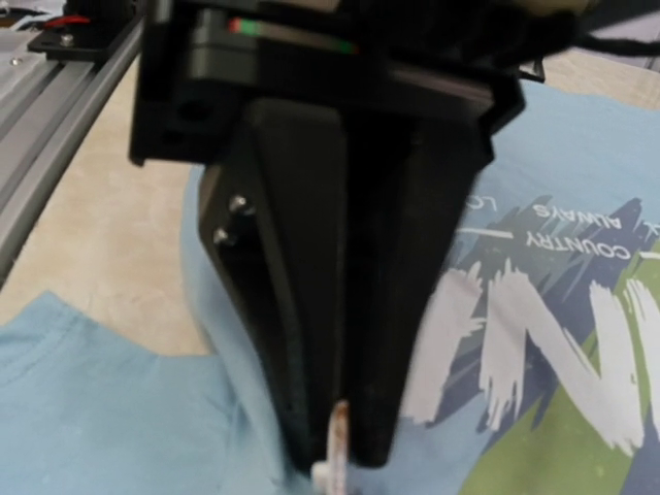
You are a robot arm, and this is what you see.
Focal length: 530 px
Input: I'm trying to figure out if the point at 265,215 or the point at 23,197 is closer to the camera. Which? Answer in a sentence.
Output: I'd say the point at 265,215.
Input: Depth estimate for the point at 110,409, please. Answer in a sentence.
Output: It's 6.3 in away.
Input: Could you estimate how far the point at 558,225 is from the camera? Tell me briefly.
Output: Depth: 10.9 in.
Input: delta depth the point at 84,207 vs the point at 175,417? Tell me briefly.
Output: Roughly 3.1 in farther from the camera.
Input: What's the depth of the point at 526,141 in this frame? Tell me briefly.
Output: Roughly 14.1 in from the viewpoint.
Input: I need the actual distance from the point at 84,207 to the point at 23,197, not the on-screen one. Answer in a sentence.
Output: The distance is about 1.3 in.
